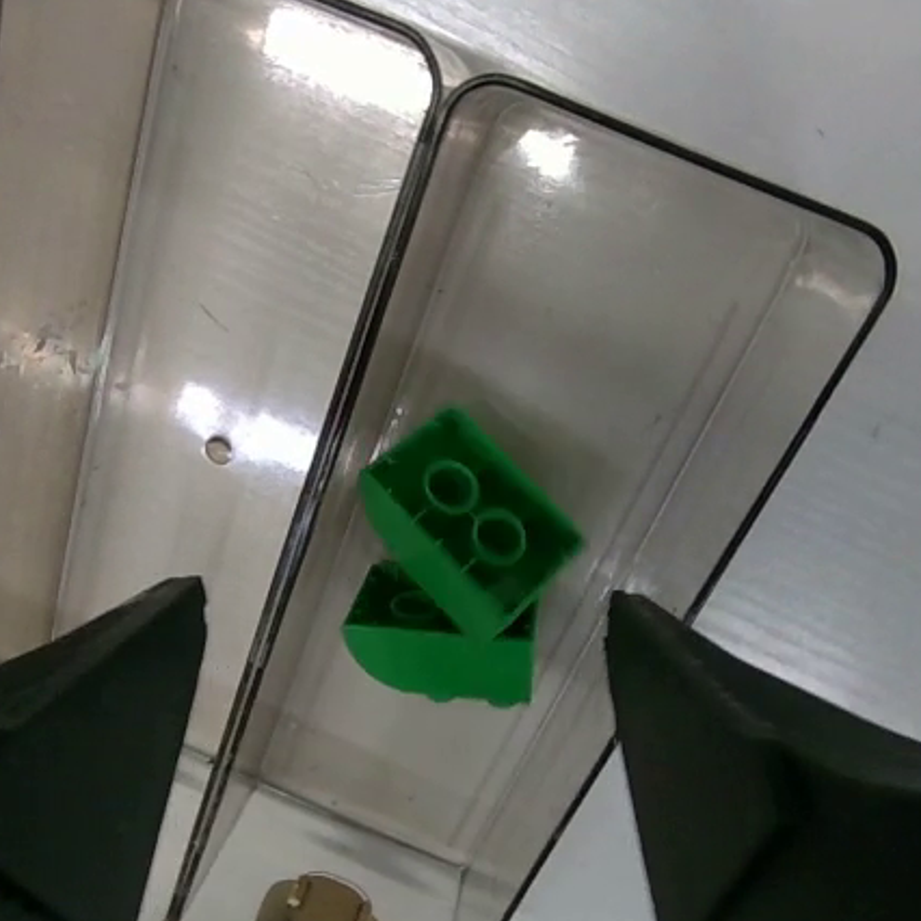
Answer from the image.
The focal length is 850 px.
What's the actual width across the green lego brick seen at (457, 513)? 1.9 in
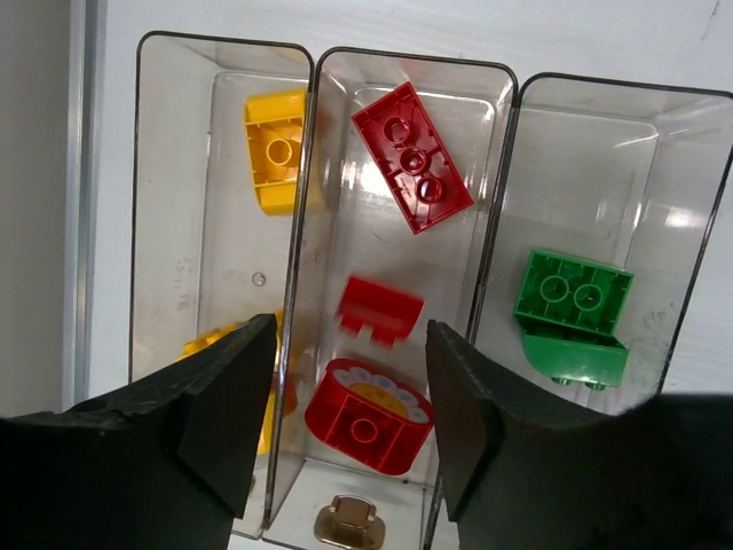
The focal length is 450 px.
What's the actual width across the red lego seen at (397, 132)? 1.2 in
